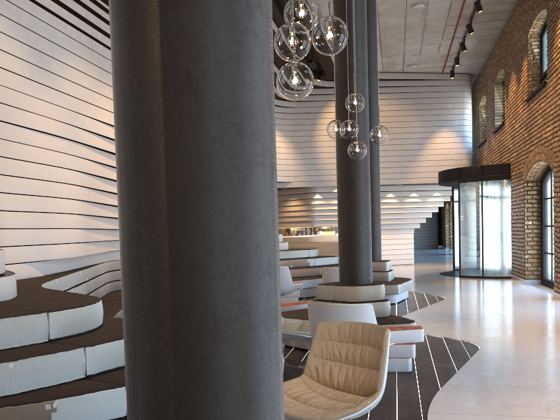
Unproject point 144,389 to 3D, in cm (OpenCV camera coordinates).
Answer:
(-29, 39, 123)

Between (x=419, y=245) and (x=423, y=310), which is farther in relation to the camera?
(x=419, y=245)

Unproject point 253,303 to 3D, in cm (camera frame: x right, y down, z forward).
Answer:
(-6, 20, 125)

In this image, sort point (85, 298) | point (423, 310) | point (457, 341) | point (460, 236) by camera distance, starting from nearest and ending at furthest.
point (85, 298) → point (457, 341) → point (423, 310) → point (460, 236)

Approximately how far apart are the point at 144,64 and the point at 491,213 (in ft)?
46.5

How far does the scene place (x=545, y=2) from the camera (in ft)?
36.1

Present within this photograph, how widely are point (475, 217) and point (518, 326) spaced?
7397 millimetres

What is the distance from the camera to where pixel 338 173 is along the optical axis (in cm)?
659

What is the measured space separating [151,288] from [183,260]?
10cm

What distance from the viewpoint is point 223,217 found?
122cm

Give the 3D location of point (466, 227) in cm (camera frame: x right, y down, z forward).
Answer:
(467, 44, 1470)

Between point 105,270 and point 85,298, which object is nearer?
point 85,298

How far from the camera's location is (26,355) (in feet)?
9.63

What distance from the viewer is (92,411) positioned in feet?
9.31

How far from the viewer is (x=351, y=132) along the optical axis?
5.19 metres

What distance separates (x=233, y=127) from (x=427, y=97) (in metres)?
18.7

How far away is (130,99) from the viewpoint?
1.25 meters

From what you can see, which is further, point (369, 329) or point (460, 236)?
point (460, 236)

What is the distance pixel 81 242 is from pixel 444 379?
4793mm

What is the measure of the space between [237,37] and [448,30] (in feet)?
48.9

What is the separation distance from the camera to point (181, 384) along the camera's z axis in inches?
46.9

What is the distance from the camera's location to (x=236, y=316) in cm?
122

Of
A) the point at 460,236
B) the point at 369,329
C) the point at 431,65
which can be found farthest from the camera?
the point at 431,65
